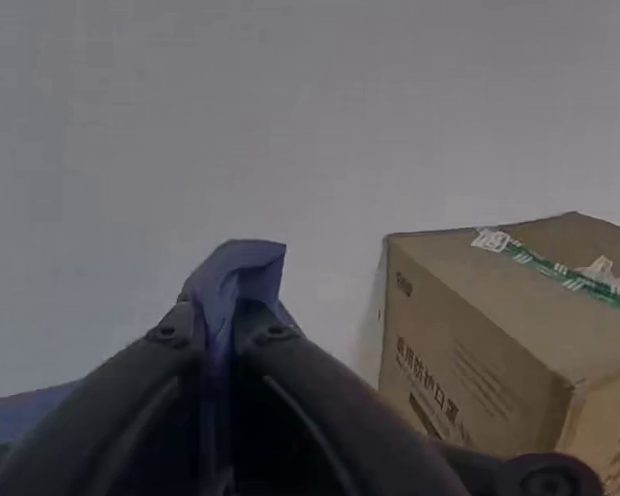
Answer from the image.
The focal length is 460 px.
- depth at point (108, 218) (mm): 874
- depth at point (601, 277) (mm): 715
- depth at point (27, 312) (mm): 897
- depth at point (525, 122) (mm): 1014
- depth at point (53, 272) (mm): 883
- depth at point (363, 94) (mm): 909
- depth at point (126, 278) (mm): 920
- point (53, 272) to point (126, 278) dist (mm): 166
